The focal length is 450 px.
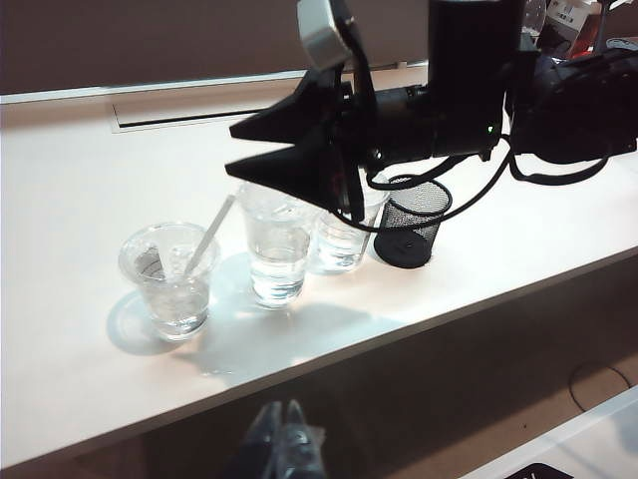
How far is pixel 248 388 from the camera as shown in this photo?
48.4 cm

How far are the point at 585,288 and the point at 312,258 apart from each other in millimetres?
1441

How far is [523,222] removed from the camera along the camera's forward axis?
0.736 meters

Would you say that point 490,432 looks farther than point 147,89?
Yes

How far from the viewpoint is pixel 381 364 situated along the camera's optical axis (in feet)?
4.426

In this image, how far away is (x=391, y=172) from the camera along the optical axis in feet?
2.661

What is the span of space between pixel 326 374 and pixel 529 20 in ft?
3.453

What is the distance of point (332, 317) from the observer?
55.2 cm

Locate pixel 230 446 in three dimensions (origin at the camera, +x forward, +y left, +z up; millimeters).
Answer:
(1138, 242, -515)

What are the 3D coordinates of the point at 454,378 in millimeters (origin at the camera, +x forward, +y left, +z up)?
(1338, -373, -407)

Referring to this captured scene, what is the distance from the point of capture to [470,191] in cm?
78.7

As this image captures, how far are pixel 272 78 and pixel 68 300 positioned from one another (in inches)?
27.22

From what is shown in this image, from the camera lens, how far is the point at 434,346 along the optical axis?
4.639ft

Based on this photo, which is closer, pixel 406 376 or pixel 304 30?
pixel 304 30

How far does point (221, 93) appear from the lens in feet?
3.153

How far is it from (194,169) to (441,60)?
53.6 cm

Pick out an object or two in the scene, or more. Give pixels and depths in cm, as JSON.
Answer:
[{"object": "cup", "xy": [170, 280], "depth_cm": 43.0}, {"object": "straw", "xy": [206, 239], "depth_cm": 45.4}]

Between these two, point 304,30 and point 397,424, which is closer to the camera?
point 304,30
